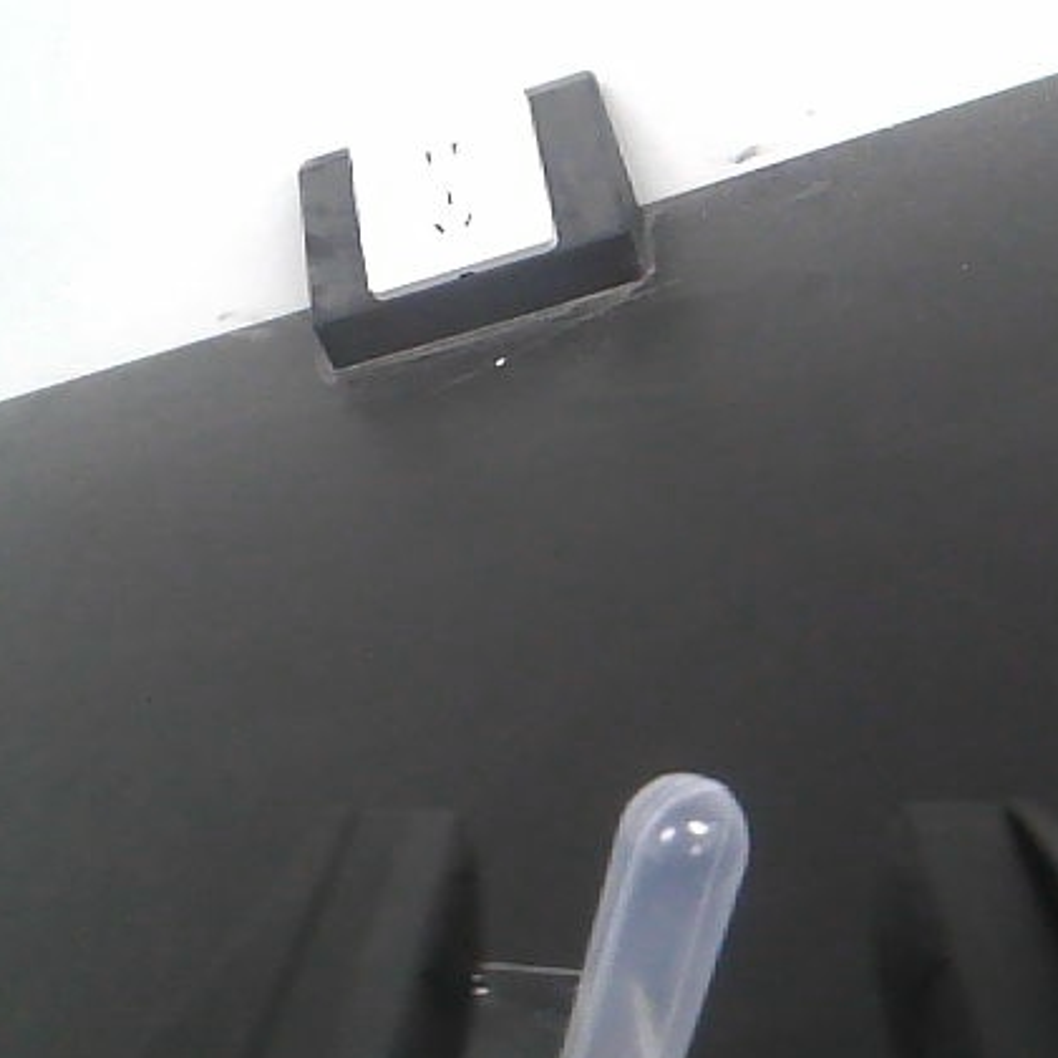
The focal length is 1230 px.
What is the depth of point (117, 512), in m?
0.513
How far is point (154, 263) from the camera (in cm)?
62.3
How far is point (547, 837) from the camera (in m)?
0.300
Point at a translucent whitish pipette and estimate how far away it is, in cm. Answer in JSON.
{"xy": [678, 862], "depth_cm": 10.9}
